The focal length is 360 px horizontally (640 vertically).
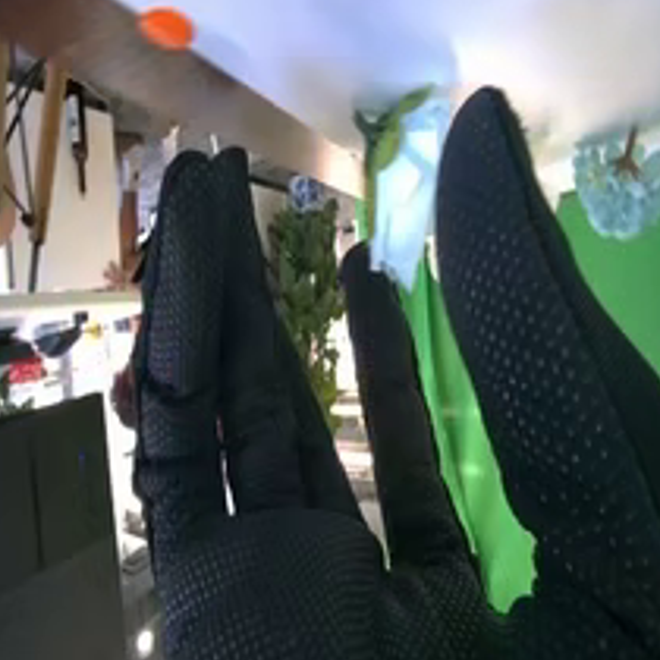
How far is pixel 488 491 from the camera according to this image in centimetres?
119.7

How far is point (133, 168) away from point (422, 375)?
1.99 m

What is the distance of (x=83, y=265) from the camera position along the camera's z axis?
187.5 cm

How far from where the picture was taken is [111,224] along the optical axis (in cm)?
199.8

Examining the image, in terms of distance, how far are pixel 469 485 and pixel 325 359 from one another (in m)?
1.83

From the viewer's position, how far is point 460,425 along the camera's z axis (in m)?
1.23

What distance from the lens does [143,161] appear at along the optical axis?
2.29m

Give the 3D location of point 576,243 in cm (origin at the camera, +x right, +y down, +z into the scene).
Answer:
(73.6, -14.5, 105.8)

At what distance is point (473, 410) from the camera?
3.974 feet

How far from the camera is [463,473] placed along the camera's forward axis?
4.021ft

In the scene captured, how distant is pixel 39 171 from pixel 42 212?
47mm

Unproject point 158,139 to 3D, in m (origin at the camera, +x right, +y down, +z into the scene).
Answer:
(-1.134, -0.707, 2.326)

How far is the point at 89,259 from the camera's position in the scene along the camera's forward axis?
1900 mm

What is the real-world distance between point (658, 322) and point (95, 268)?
2387mm

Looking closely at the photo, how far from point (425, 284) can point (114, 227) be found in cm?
175.4

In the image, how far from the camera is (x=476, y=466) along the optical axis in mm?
1209

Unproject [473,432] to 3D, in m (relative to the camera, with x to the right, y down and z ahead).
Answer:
(0.487, 0.196, 1.211)
